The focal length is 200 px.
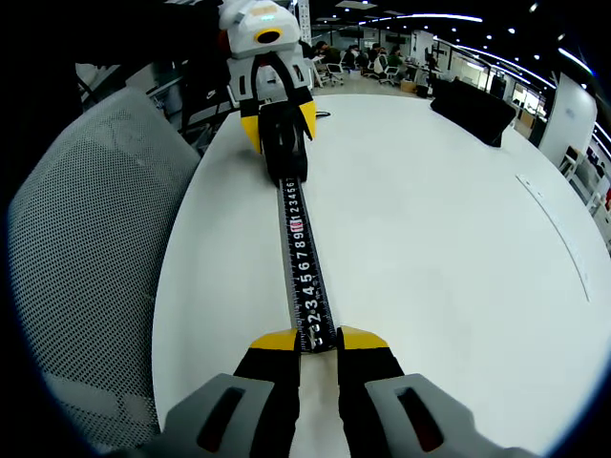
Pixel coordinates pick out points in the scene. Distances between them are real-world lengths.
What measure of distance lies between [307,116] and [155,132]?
23.1 centimetres

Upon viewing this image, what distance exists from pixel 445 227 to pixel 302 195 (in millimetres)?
151

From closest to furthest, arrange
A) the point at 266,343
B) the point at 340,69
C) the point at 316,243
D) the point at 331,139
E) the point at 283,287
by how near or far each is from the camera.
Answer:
the point at 266,343 < the point at 283,287 < the point at 316,243 < the point at 331,139 < the point at 340,69

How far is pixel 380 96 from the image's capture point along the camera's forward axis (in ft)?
1.58

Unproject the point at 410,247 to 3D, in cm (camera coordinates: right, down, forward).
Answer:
(8.5, 1.2, 16.5)

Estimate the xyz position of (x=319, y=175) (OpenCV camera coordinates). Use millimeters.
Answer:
(6, -71, 234)

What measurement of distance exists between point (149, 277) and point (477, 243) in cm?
35.5

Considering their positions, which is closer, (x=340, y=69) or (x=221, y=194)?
(x=221, y=194)

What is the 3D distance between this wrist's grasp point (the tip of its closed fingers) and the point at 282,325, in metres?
0.03

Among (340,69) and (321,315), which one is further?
(340,69)

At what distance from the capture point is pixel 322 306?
128 mm

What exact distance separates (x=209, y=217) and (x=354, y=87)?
4355 millimetres

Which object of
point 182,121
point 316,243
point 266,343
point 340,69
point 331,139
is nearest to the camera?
point 266,343

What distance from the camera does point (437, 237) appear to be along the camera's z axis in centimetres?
16.9

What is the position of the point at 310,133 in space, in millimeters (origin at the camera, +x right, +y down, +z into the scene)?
(-4, -122, 223)

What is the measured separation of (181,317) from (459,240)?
10.48 inches

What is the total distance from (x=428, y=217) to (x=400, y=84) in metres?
4.94

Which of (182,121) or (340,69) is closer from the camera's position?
(182,121)

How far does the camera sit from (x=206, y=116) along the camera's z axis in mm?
799

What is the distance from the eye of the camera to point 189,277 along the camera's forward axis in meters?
0.16

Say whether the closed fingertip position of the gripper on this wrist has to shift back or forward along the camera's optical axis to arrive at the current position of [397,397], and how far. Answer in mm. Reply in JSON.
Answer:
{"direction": "back", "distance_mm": 78}

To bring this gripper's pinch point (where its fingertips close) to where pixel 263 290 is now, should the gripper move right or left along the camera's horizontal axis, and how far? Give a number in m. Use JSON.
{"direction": "left", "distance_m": 0.043}

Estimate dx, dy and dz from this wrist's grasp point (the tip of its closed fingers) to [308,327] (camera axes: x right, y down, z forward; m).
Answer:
(-0.007, -0.003, -0.007)

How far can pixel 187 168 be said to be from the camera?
0.27 meters

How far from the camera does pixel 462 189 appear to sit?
0.692ft

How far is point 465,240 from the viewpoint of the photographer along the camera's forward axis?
0.535ft

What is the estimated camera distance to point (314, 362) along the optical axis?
114 mm
